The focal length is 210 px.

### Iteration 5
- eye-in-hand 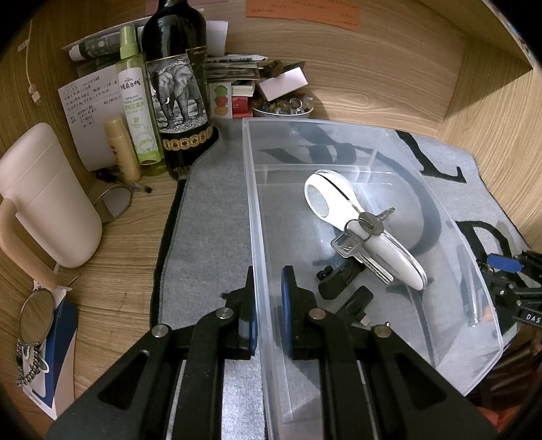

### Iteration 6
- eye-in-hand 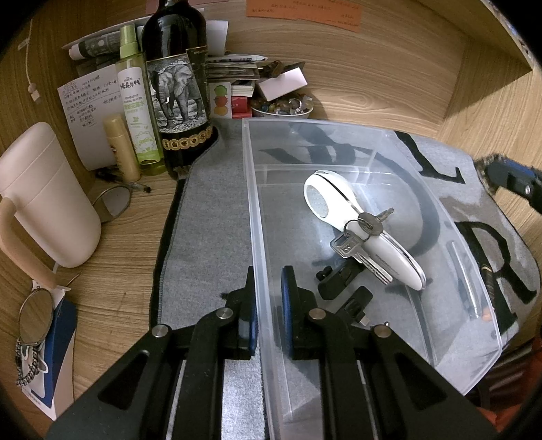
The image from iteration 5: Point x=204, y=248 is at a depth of 18.4 centimetres.
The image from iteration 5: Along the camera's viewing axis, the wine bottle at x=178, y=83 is 16.0 centimetres out.
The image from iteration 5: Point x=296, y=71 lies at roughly 26.9 centimetres from the camera.
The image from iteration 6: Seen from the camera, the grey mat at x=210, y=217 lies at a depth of 20.6 centimetres.
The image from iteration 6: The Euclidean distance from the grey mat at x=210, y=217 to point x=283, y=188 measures 8.8 centimetres.
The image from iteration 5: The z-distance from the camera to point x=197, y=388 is 4.2 centimetres.
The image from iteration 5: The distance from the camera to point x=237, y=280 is 16.7 centimetres.
